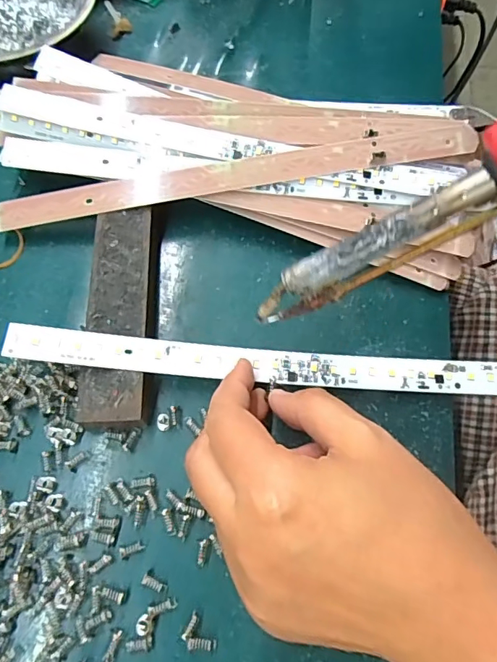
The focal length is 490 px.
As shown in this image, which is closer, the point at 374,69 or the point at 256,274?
the point at 256,274

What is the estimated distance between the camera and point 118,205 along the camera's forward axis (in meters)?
0.28

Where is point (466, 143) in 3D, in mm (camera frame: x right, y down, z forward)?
(126, -109, 277)

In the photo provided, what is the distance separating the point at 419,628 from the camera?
0.17 meters

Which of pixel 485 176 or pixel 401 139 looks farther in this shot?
pixel 401 139

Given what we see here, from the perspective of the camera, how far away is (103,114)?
11.02 inches

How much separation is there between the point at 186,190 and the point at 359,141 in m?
0.10

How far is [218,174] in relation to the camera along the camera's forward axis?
0.28 meters

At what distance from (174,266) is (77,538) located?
150 millimetres

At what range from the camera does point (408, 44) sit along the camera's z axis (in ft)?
1.17

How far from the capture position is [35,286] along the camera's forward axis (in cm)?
28.3

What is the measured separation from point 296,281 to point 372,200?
0.11 meters

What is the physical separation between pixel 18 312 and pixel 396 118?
25.0 cm

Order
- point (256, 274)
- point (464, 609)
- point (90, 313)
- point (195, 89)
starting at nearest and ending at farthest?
point (464, 609)
point (90, 313)
point (256, 274)
point (195, 89)

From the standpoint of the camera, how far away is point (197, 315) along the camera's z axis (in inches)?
10.82

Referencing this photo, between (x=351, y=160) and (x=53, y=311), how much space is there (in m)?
0.19

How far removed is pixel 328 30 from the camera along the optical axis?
0.36 meters

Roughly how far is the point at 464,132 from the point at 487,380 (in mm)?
143

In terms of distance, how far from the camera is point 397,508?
17.0cm

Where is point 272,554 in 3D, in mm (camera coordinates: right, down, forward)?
(8, 76, 173)

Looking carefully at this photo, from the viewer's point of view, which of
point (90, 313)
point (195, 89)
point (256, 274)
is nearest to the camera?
point (90, 313)

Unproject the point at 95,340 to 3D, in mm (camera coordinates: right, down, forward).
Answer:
(-77, 4, 244)

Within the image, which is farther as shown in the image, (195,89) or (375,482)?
(195,89)
